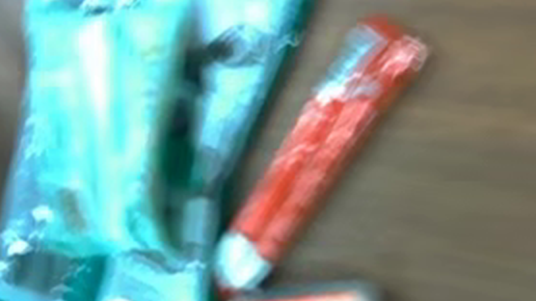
**How wide is the packet @ <378, 62> where the fingers would close on it?**
I'd say 3.0 cm.

**What's the overall length of the packet @ <378, 62>?**
Estimated 14.9 cm.

**what is distance of the packet @ <378, 62> to the camera**
27.1 cm, roughly.

